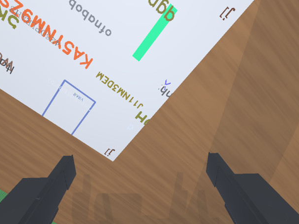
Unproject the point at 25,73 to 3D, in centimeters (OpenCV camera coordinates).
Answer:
(-12.5, -3.9, 16.1)

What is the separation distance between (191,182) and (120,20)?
7.95 inches

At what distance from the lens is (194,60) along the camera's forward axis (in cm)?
16.4

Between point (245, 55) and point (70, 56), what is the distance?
0.170 metres

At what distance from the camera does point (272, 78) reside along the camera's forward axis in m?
0.174

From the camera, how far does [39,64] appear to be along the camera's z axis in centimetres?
15.9

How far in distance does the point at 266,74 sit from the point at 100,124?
180 mm

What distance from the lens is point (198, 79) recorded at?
0.171 metres

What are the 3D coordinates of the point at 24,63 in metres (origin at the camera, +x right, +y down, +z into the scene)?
(-0.123, -0.048, 0.158)

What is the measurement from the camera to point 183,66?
0.544ft

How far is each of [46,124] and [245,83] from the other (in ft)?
0.717

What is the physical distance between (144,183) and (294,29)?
22.5 centimetres

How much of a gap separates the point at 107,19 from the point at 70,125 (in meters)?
0.116

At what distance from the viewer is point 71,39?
0.503ft

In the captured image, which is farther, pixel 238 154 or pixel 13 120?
pixel 238 154

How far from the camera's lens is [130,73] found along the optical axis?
6.52 inches

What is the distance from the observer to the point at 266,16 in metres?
0.155

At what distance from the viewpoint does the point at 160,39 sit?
15.7 cm

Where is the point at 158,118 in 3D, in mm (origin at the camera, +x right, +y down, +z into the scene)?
(10, 7, 183)
